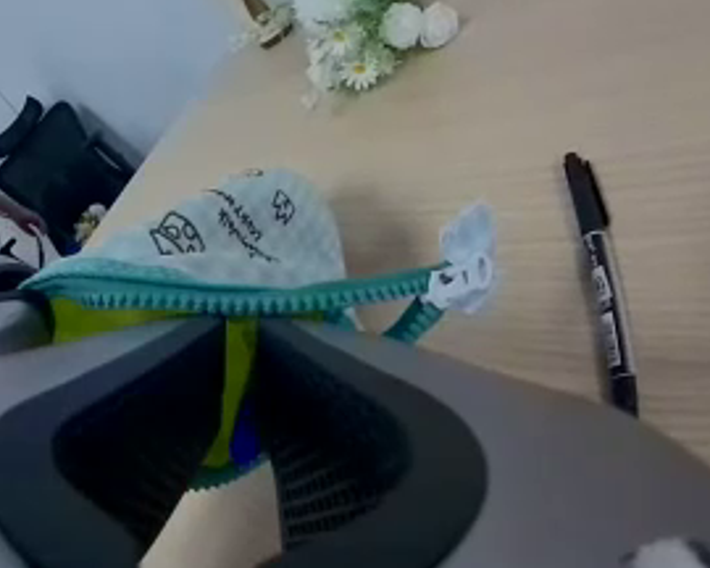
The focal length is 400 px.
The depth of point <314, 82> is 387 mm.
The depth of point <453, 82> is 295 mm.
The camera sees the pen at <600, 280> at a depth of 178 mm.
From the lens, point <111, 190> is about 1518 mm away.
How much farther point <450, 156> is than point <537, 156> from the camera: 35 mm.
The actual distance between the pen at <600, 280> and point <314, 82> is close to 333 mm.
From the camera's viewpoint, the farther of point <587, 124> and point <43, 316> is point <587, 124>.
